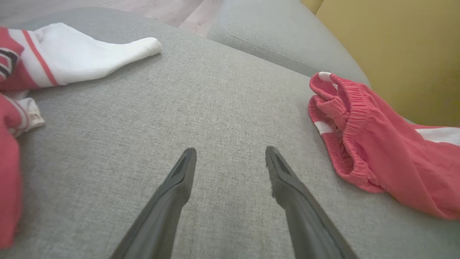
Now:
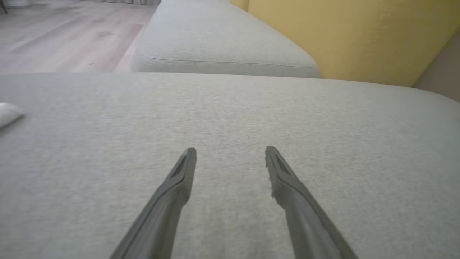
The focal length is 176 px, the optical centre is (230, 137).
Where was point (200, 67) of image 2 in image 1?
[270, 58]
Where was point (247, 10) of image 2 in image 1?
[315, 13]
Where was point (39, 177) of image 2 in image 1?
[186, 105]
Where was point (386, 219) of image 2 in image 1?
[415, 222]
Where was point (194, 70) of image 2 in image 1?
[264, 58]
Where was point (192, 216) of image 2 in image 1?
[291, 168]
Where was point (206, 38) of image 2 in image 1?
[283, 32]
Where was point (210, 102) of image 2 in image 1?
[295, 93]
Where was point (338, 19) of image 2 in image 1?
[409, 56]
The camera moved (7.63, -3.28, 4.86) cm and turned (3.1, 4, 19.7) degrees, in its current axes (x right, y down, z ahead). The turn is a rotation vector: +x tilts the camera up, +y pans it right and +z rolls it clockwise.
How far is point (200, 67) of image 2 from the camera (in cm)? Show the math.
In image 1: (270, 58)
Lens distortion: small
Without the rotation = (270, 58) rotated by (-3.1, -4, -19.7) degrees = (230, 63)
Shift in x = 230 - 200 = 30 px
Pixels from centre = 230 - 230 = 0 px
Depth = (focal length * move right - pixels from centre * move ahead) / shift = (176 * 7.63 - 0 * 4.86) / 30 = (1342.88 - 0) / 30 = 1342.88 / 30 = 44.8 cm
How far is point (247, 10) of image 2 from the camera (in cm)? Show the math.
In image 1: (315, 13)
Lens distortion: small
Without the rotation = (315, 13) rotated by (-3.1, -4, -19.7) degrees = (256, 11)
Shift in x = 256 - 247 = 9 px, too small to triangulate
Estimated depth ~ 129.4 cm
